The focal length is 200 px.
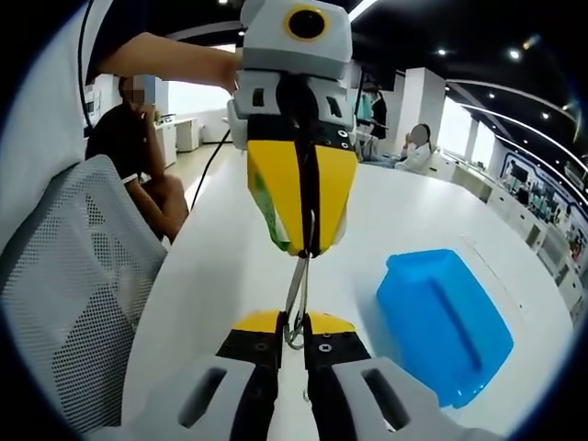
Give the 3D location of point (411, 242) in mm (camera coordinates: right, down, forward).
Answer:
(200, 30, 294)

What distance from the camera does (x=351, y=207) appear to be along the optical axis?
1.224 ft

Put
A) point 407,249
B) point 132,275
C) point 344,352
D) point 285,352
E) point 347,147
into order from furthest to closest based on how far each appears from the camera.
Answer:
point 407,249, point 132,275, point 285,352, point 347,147, point 344,352

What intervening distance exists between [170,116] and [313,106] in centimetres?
454.6

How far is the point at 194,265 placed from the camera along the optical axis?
0.21 meters

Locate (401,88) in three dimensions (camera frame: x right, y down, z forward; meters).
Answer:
(2.452, -3.149, 3.156)

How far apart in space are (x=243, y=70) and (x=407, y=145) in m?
2.19

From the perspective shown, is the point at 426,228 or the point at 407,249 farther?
the point at 426,228

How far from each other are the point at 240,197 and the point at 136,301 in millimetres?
262

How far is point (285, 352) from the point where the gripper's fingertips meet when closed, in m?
0.05

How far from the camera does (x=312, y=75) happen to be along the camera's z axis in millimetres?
112

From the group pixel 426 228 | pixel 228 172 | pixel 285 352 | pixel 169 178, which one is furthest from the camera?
pixel 169 178

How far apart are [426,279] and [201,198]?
0.40 metres

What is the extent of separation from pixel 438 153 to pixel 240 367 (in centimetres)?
365.7

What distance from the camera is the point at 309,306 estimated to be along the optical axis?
0.18 meters

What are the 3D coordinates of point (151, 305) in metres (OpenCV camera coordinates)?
(-0.151, 0.084, 0.148)

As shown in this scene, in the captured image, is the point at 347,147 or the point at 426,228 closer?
the point at 347,147

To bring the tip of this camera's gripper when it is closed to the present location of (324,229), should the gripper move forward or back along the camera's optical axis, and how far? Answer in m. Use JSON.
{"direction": "back", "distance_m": 0.054}

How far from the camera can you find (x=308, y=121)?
9.7cm

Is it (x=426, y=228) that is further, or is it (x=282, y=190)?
(x=426, y=228)

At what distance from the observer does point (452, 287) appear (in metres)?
0.18

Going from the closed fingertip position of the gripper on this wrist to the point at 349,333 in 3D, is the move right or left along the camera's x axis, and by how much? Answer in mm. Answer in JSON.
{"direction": "right", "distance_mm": 22}

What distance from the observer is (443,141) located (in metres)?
3.40

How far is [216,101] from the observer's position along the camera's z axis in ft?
10.92

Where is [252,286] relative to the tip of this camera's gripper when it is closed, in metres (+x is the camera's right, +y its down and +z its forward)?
(-0.050, 0.003, 0.071)

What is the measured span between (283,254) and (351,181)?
17.7cm

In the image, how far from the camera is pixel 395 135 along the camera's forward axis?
374.6cm
